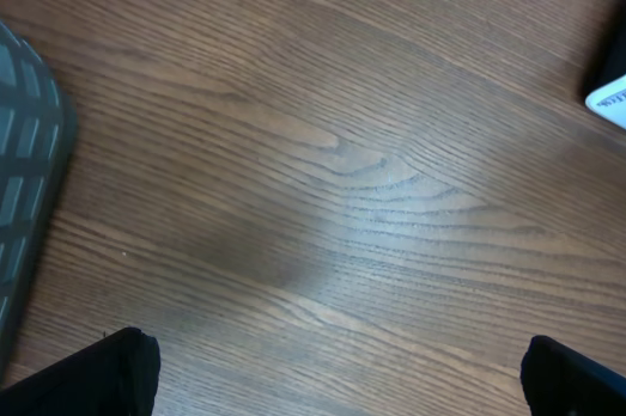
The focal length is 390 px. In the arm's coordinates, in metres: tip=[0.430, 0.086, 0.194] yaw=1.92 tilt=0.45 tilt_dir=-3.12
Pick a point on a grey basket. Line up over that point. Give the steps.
Grey basket: pixel (14, 121)
Where the gripper would land: (294, 252)
Gap right in the image: about -0.137 m
Gap up in the image: about 0.076 m
Image right, in the arm's axes = (cos(yaw), sin(yaw)) = (cos(1.92), sin(1.92)) = (-0.342, 0.940)
Image up, in the arm's axes = (-sin(yaw), cos(yaw)) = (-0.940, -0.342)
Move = gap right * image right + gap up * image up = -0.137 * (-0.342, 0.940) + 0.076 * (-0.940, -0.342) = (-0.025, -0.155) m
Goal = tip + move = (0.430, 0.086) + (-0.025, -0.155) = (0.405, -0.069) m
Length of the move = sqrt((-0.025)^2 + (-0.155)^2) = 0.157 m
Already lined up (within 0.02 m)? 0.157 >= 0.02, so no
